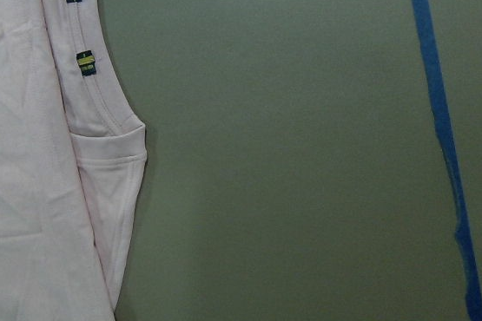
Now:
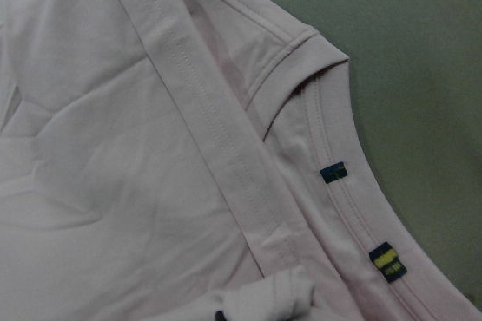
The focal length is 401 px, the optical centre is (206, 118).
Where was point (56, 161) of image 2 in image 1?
out of view
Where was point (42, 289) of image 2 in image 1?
out of view
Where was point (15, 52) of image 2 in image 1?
out of view
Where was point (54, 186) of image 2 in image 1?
out of view
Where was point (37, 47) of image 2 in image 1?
out of view
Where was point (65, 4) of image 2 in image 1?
out of view
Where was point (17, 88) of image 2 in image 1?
out of view
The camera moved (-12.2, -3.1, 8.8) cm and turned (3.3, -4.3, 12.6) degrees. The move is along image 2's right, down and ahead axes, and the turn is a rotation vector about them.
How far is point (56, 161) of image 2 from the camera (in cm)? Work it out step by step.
In image 1: out of view, so can't triangulate
Depth by eye ≈ 24.8 cm
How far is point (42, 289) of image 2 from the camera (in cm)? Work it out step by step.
In image 1: out of view, so can't triangulate
Depth by eye ≈ 24.5 cm
